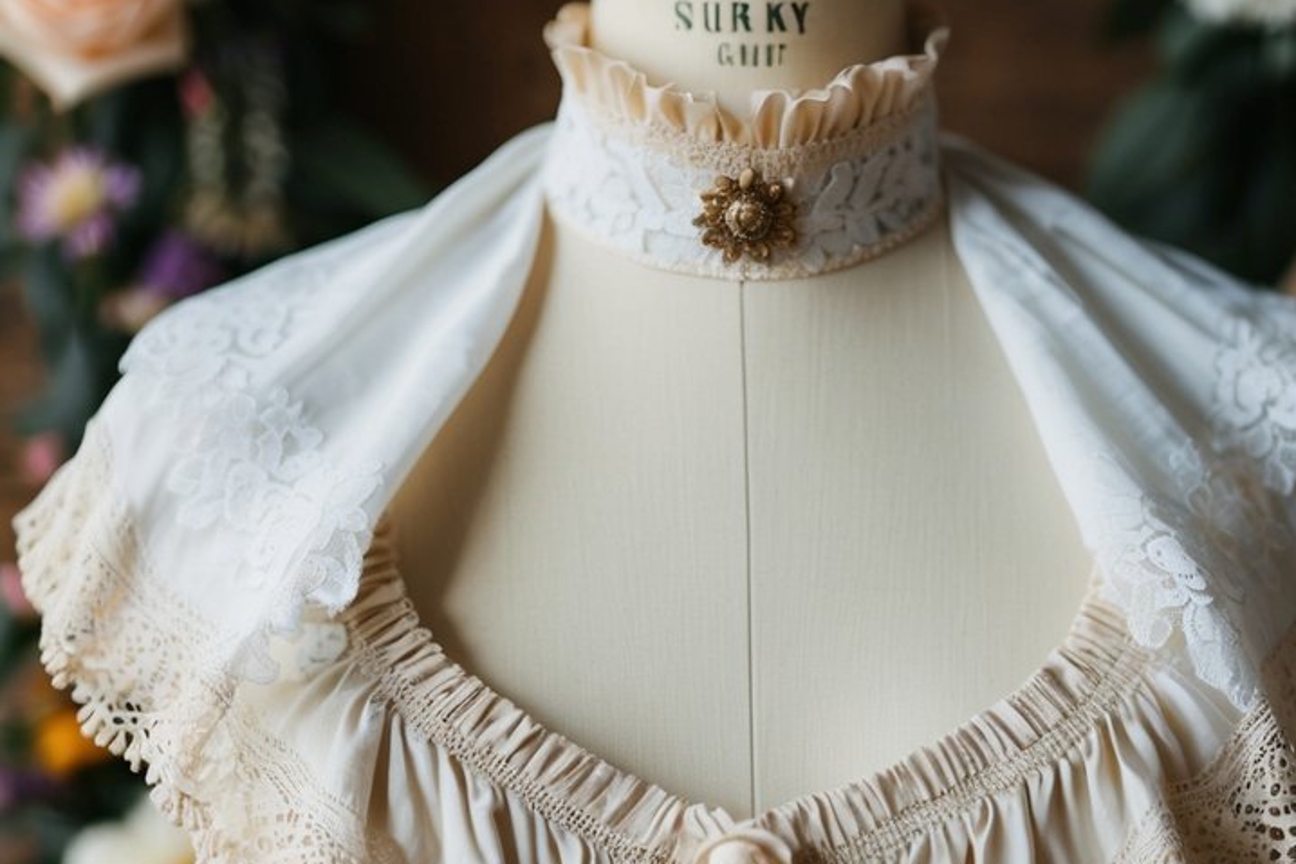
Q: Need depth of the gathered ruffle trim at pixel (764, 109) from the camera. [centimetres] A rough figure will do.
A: 80 cm.
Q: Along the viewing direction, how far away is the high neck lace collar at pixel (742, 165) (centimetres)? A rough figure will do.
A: 81 cm.
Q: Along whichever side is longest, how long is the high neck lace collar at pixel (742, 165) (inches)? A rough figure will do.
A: 4 in.
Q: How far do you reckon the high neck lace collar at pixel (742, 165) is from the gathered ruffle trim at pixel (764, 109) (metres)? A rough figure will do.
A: 0.02 m.
